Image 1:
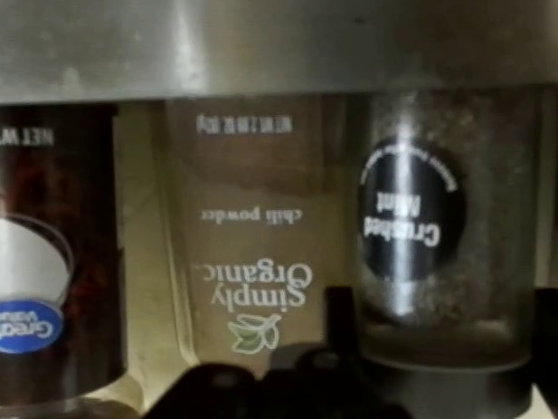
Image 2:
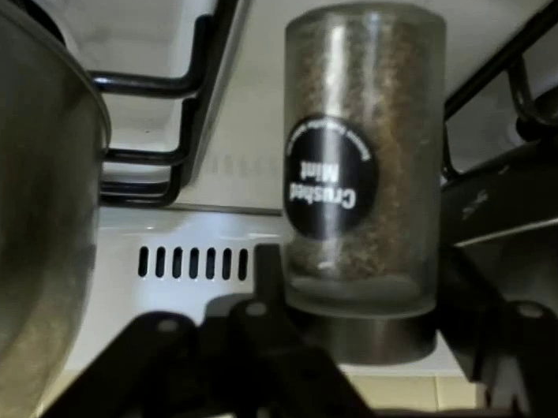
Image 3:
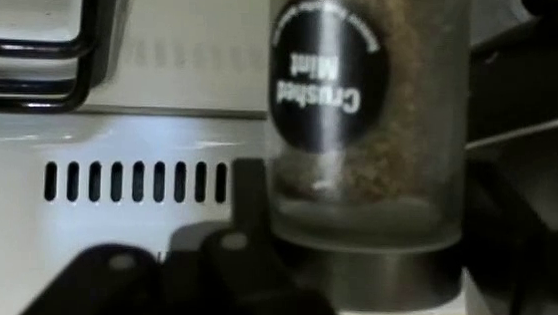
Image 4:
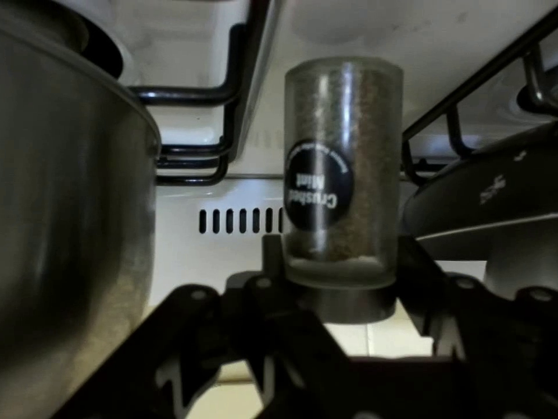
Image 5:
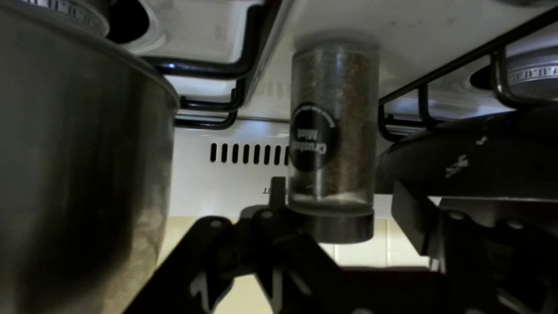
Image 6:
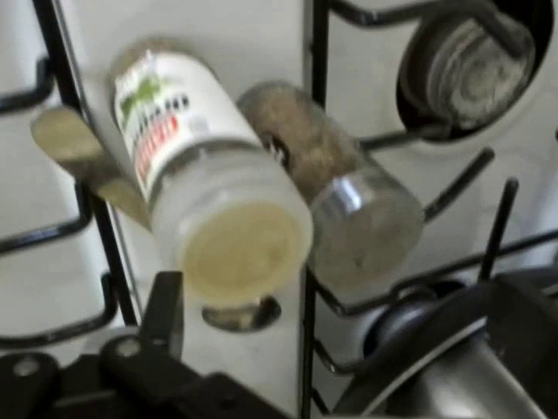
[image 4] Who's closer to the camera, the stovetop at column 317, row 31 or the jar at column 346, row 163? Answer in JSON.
{"estimate": "jar"}
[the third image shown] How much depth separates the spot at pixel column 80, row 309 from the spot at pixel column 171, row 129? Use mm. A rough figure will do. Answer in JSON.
{"estimate_mm": 273}
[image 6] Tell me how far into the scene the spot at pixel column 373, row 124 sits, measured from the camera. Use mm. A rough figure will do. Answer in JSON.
{"estimate_mm": 318}
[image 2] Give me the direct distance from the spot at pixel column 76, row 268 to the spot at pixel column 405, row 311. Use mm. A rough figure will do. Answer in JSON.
{"estimate_mm": 96}
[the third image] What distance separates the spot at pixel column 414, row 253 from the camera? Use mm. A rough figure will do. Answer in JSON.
{"estimate_mm": 139}
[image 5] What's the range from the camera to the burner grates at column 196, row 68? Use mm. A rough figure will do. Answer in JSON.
{"estimate_mm": 124}
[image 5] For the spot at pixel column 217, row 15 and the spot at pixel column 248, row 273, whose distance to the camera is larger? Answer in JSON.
{"estimate": "spot at pixel column 217, row 15"}
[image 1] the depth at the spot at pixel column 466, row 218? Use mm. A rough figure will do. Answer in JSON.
{"estimate_mm": 136}
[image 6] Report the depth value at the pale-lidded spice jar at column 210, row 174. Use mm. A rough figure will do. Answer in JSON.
{"estimate_mm": 162}
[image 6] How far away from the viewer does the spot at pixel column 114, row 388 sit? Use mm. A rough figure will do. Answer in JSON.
{"estimate_mm": 108}
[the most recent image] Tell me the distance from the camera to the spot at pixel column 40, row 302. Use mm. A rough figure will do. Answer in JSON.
{"estimate_mm": 298}
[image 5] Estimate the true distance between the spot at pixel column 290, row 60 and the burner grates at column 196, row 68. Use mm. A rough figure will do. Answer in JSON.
{"estimate_mm": 73}
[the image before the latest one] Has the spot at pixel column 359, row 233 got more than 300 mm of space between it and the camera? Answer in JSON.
{"estimate": false}
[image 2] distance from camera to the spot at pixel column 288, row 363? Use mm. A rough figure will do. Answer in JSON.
{"estimate_mm": 98}
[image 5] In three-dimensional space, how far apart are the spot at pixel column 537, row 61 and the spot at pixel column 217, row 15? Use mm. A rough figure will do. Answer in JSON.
{"estimate_mm": 214}
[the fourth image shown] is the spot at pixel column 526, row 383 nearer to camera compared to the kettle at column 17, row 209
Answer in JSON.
{"estimate": true}
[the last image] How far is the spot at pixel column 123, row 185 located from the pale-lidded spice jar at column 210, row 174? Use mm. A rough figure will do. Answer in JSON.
{"estimate_mm": 109}
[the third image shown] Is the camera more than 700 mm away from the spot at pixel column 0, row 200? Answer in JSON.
{"estimate": false}
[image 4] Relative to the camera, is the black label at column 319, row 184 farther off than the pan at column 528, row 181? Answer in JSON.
{"estimate": false}
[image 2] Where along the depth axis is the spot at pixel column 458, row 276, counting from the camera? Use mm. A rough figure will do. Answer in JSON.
{"estimate_mm": 149}
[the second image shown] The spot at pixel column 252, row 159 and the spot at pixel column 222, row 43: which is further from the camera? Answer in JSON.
{"estimate": "spot at pixel column 252, row 159"}
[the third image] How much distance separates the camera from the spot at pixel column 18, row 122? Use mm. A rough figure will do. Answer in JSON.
{"estimate_mm": 353}
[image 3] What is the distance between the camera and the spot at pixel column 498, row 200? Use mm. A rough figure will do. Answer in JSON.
{"estimate_mm": 148}
